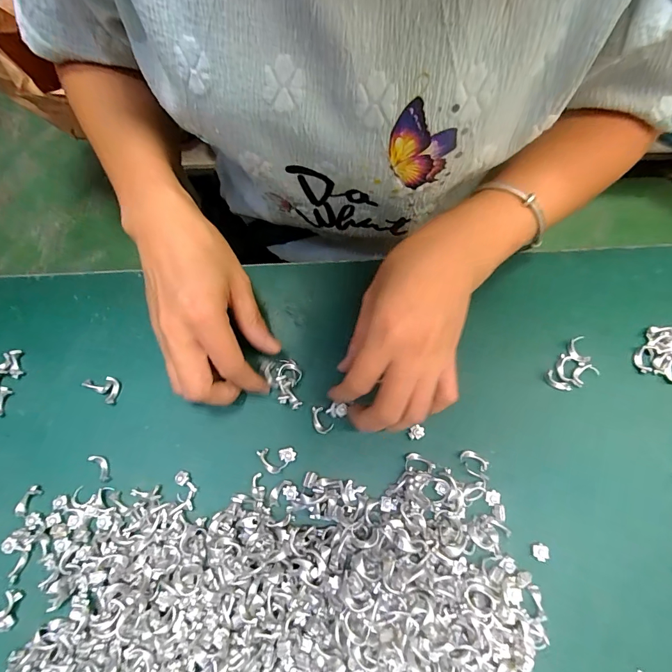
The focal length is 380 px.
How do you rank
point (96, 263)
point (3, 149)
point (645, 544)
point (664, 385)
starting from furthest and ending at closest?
point (3, 149) > point (96, 263) > point (664, 385) > point (645, 544)

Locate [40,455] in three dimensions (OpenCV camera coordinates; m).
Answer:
(-0.207, 0.084, 0.266)

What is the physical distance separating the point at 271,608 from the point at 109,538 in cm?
11.4

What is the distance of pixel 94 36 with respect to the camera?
0.256 m

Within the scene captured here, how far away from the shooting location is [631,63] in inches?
8.96

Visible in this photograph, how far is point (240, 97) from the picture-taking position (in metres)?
0.197

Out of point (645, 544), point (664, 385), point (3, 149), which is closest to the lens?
point (645, 544)

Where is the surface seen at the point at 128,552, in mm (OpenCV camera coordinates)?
(-131, 137, 240)

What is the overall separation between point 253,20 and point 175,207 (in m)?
0.112

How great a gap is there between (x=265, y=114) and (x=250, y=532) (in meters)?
0.246

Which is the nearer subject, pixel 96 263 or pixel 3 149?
pixel 96 263

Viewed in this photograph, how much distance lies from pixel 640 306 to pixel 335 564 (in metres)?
0.281

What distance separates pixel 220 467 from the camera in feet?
0.848

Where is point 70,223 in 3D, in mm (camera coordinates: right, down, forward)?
(-794, -335, 1131)

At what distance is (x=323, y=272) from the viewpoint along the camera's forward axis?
29.6 centimetres

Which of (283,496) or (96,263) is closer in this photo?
(283,496)

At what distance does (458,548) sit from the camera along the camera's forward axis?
0.768 feet

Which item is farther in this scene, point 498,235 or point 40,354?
point 40,354

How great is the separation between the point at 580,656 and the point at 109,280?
0.411 metres

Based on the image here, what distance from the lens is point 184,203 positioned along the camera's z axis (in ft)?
0.803

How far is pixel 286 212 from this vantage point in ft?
0.951

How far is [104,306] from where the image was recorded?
29.4 centimetres

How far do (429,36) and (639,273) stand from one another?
0.235 metres
